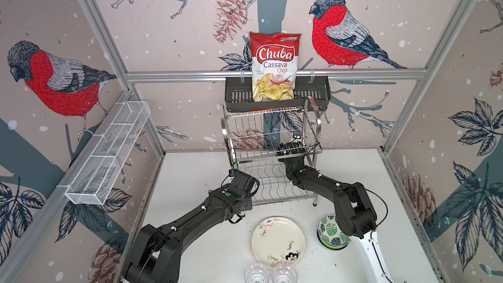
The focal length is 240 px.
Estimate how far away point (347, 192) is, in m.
0.674
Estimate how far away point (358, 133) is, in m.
1.213
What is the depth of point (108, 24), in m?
0.817
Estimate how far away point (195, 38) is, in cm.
87.8
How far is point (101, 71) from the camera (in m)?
0.843
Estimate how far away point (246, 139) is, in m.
1.233
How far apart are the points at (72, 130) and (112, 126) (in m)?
0.129
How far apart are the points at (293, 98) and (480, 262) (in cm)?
82.0
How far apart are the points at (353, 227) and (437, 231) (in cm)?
53.9
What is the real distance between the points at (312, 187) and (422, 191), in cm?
56.2
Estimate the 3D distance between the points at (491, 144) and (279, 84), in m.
0.679
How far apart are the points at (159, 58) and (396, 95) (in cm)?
100.3
